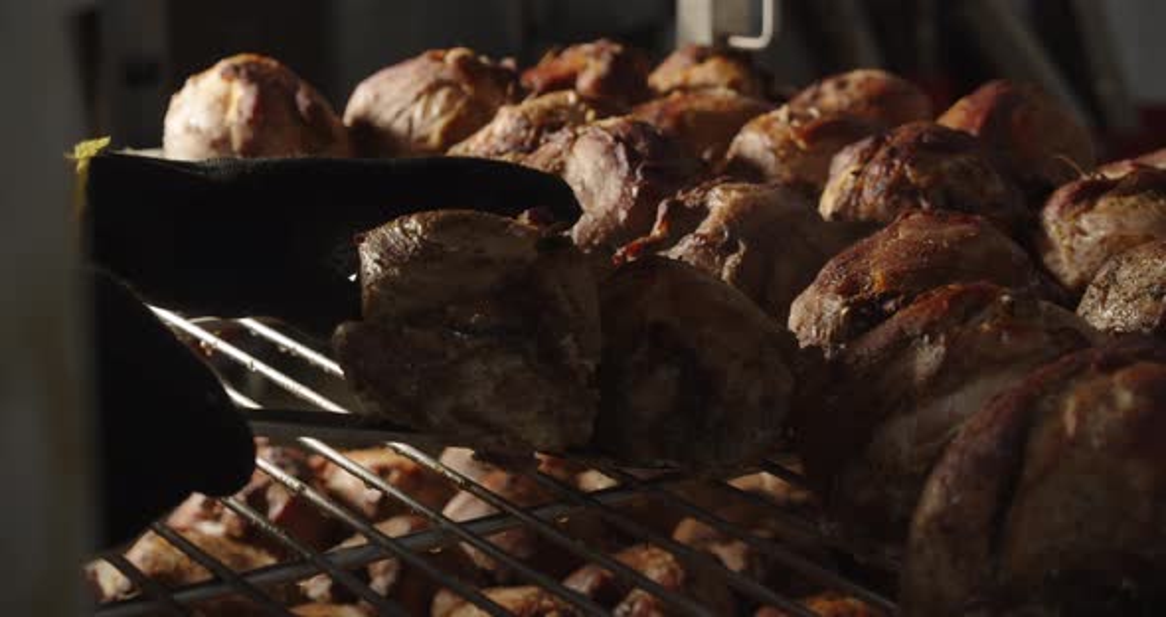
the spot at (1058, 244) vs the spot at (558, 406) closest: spot at (558, 406)
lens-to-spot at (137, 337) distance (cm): 83.0
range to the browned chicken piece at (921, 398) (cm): 91.2
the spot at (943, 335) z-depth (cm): 92.8
